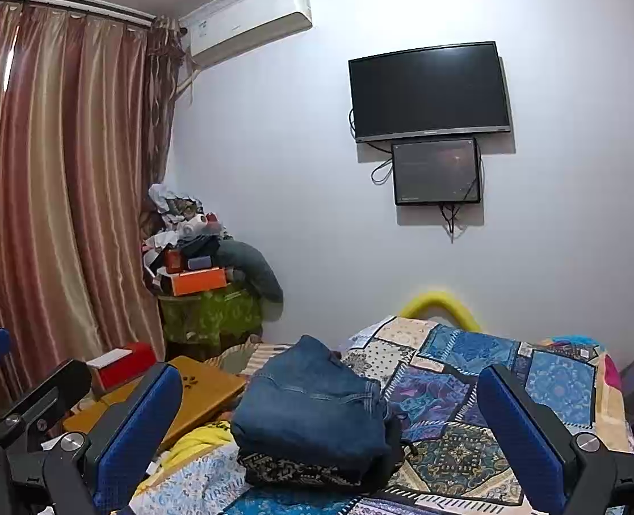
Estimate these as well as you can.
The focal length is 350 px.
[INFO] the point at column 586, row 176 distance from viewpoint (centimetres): 118.3
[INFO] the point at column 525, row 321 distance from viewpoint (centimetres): 141.8
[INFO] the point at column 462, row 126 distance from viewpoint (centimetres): 135.7
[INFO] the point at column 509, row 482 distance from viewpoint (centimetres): 38.6
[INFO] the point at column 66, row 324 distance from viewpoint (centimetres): 138.6
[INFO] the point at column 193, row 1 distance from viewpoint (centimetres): 178.6
